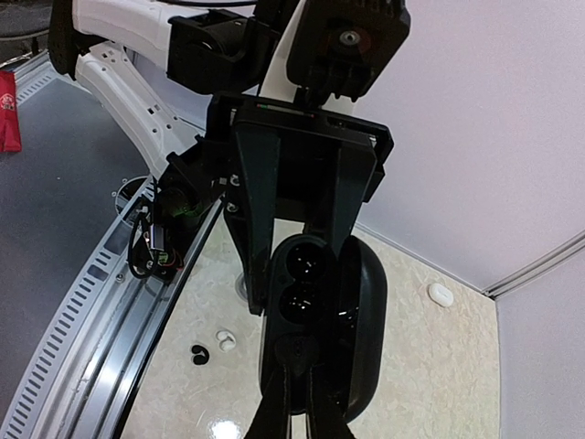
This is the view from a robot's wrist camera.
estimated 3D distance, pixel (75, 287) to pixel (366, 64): 41.0 centimeters
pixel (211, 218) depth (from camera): 47.9 centimeters
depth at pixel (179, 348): 35.4 centimeters
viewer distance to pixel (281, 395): 7.3 centimeters
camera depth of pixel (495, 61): 35.1 centimeters
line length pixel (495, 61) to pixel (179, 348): 59.2 centimeters
